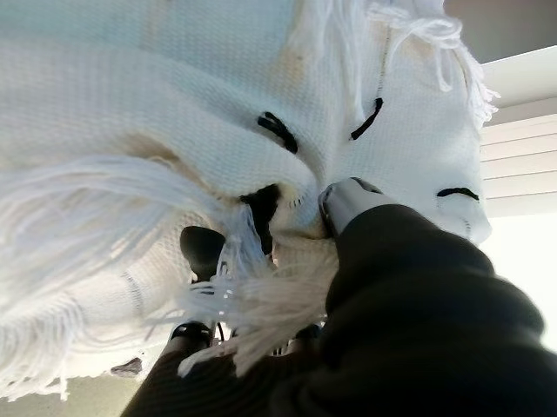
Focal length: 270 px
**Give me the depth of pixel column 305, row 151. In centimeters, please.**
11.5 cm

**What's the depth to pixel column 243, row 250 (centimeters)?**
10.2 cm

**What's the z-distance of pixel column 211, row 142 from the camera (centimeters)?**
9.7 cm

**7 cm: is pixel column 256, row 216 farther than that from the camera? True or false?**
True

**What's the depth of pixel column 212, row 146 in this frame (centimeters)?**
9.6 cm

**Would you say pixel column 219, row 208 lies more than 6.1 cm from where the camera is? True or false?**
True

